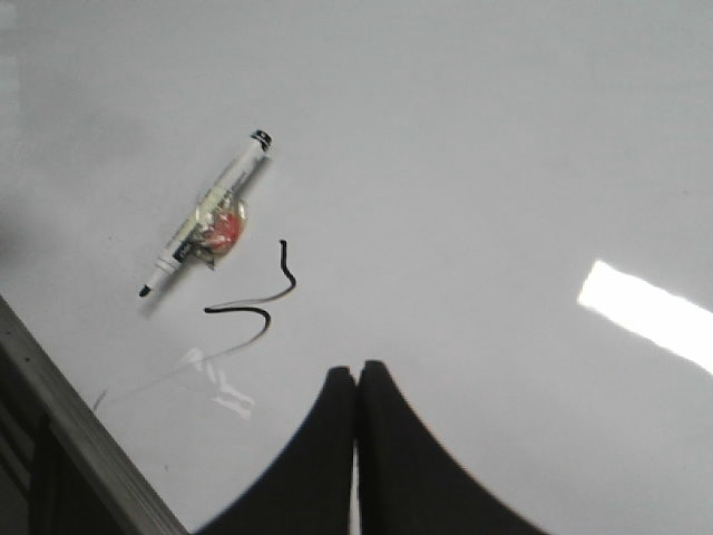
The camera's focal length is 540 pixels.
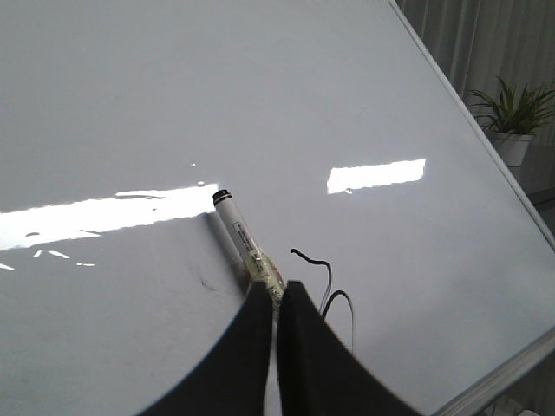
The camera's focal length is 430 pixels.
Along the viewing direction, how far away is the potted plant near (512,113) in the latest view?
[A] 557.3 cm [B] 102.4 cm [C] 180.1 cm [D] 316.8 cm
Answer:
[C] 180.1 cm
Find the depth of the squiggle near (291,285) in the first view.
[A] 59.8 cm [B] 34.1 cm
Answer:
[B] 34.1 cm
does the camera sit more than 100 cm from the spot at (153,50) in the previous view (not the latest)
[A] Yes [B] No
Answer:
[B] No
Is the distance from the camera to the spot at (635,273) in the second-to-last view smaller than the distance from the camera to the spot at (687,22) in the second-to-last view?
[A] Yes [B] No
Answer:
[A] Yes
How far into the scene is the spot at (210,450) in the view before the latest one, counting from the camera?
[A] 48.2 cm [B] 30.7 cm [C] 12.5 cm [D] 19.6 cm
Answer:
[B] 30.7 cm
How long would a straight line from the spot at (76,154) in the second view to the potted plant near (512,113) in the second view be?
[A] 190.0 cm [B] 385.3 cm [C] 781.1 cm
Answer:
[A] 190.0 cm
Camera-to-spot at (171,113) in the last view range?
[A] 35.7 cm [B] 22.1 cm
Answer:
[A] 35.7 cm
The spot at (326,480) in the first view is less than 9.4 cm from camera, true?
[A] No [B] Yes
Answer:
[B] Yes
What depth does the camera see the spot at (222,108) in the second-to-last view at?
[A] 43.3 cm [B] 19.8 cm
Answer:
[A] 43.3 cm
